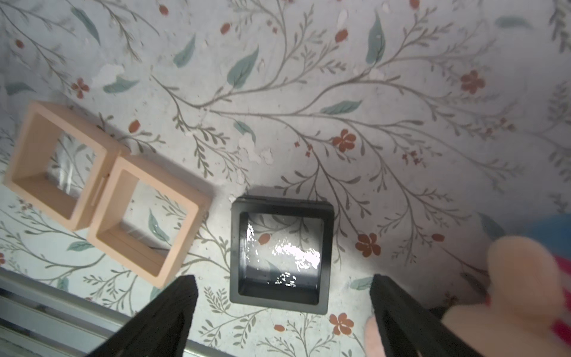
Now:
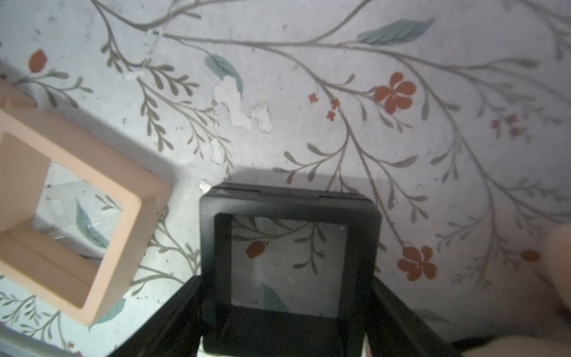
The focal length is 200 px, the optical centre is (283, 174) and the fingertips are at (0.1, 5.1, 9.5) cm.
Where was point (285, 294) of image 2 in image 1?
[284, 268]
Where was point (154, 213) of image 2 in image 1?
[201, 216]
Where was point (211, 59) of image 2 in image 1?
[237, 124]
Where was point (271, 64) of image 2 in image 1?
[272, 125]
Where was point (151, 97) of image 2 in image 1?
[201, 145]
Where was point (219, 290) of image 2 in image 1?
[242, 265]
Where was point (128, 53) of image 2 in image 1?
[188, 121]
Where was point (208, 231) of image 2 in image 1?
[235, 224]
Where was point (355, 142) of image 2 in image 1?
[323, 169]
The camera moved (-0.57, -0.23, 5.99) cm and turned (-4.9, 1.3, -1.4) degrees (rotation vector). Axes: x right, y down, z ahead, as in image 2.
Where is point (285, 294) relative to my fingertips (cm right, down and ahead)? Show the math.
Match in image 1: (284, 268)
Lens distortion: small
Corrected for the turn = (284, 268) rotated by (4.9, -1.3, 1.4) degrees = (277, 248)
Disparity in y = 248 - 294 = -46 px
Pixels from centre = 248 - 174 = 74 px
Depth = (focal length · move down - pixels from centre · move ahead) / disparity = (200 · (-0.23) - 74 · 5.99) / (-46) = (-46 - 443.26) / (-46) = -489.26 / (-46) = 10.6 cm
Right of the camera ≈ 0.1 cm
Down from the camera ≈ 5.9 cm
From the fingertips = (right, down, depth) - fingertips = (0.1, 5.9, 10.6) - (0.1, 5.1, 9.5) = (0.0, 0.8, 1.1) cm
Between the fingers? maybe
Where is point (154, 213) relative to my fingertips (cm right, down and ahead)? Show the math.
Match in image 1: (201, 216)
Lens distortion: small
Corrected for the turn = (201, 216) rotated by (4.9, -1.3, 1.4) degrees = (196, 197)
Disparity in x = 196 - 154 = 42 px
Pixels from centre = 196 - 283 = -87 px
Depth = (focal length · move right - pixels from centre · move ahead) / disparity = (200 · (-0.57) - (-87) · 5.99) / 42 = (-114 - (-521.13)) / 42 = 407.13 / 42 = 9.7 cm
Right of the camera = (x - centre x) · depth / focal length = (154 - 283) · 9.7 / 200 = -6.3 cm
Down from the camera = (y - centre y) · depth / focal length = (213 - 174) · 9.7 / 200 = 1.9 cm
From the fingertips = (right, down, depth) - fingertips = (-6.3, 1.9, 9.7) - (0.1, 5.1, 9.5) = (-6.4, -3.2, 0.2) cm
Between the fingers? no
